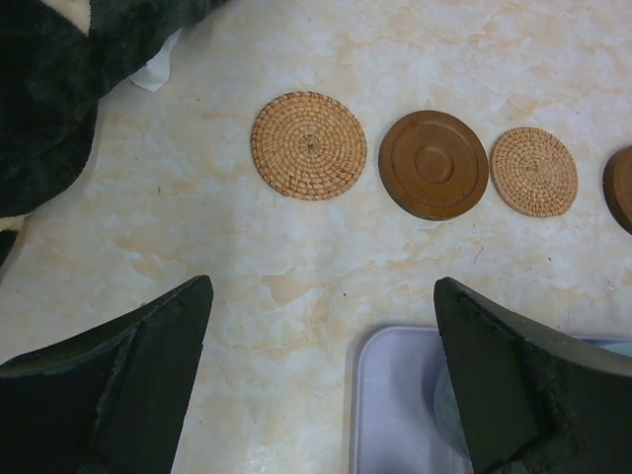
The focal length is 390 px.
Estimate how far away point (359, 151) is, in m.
0.361
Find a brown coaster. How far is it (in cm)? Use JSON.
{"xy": [308, 142], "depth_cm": 35.3}
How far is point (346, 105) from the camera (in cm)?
37.3
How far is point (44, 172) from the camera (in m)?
0.255
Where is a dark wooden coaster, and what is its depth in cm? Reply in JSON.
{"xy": [617, 175], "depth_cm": 39.9}
